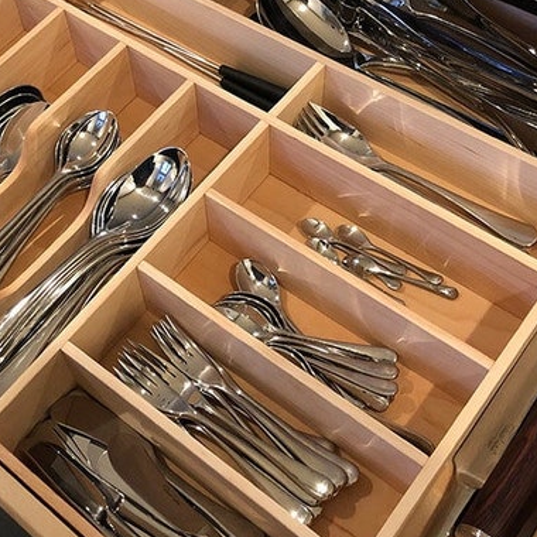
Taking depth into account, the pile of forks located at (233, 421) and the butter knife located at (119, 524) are 10.2cm apart.
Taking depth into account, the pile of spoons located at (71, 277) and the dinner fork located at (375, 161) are 23.8cm apart.
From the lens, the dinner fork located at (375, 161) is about 98.1cm away.
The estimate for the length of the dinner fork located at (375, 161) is 19.4cm.
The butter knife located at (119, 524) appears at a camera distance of 85.3cm.
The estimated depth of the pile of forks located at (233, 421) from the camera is 88.8cm.
